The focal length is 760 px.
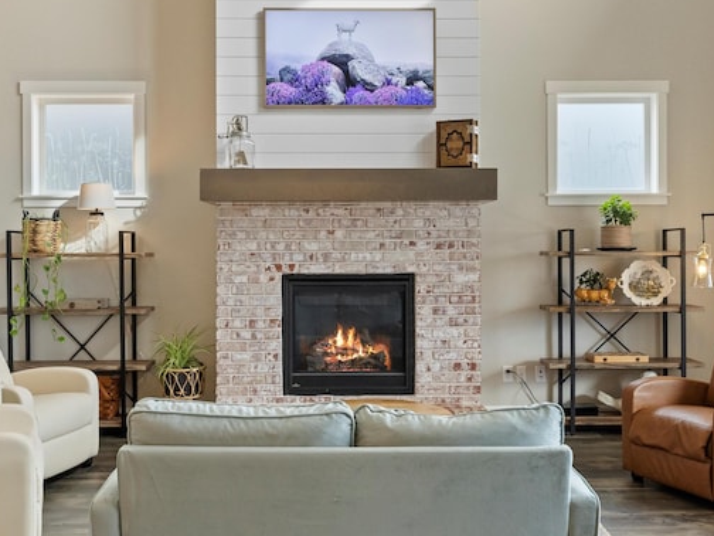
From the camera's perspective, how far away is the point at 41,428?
13.1ft

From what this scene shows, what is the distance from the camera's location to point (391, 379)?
5.32 meters

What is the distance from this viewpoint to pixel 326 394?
5292 mm

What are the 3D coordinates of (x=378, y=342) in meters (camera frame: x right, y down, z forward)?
(0.15, 0.52, 5.40)

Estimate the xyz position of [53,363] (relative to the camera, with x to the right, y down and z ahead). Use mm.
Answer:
(-2173, 684, 5444)

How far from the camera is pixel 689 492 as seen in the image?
155 inches

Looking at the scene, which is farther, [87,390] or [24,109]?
[24,109]

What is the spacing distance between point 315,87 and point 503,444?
11.7ft

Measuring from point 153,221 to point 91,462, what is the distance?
1.80 m

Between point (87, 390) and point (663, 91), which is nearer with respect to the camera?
point (87, 390)

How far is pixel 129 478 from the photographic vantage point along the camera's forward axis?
2.22 meters

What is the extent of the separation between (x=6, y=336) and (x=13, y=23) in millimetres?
2276

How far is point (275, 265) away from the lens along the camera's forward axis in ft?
17.2

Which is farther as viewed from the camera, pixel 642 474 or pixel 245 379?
pixel 245 379

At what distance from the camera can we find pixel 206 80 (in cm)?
558

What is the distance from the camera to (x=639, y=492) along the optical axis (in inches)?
161

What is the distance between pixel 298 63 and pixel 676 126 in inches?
112

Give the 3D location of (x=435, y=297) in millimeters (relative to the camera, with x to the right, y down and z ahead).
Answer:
(541, 200, 5277)

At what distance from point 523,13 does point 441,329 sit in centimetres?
241

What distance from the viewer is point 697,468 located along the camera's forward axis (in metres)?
3.85

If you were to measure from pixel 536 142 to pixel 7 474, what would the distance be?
4.23m
